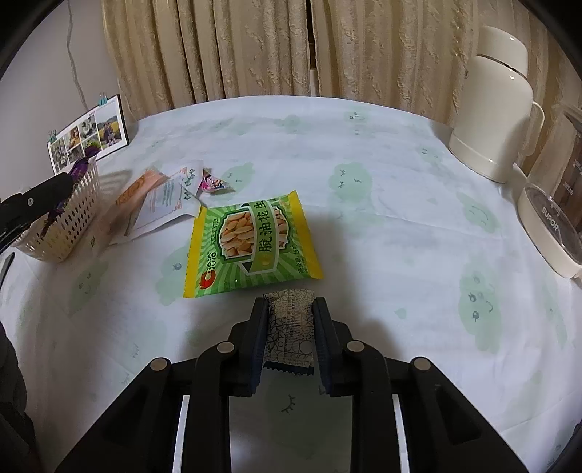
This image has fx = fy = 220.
How far does the camera sit from point (263, 160)? Give it in millimetres.
250
The green peanut packet at (251, 244) — depth? Give it in millimetres.
151
Is point (291, 109) more in the foreground than point (367, 152)?
no
What's the distance from my viewpoint to point (248, 170)? Give it in millimetres.
239
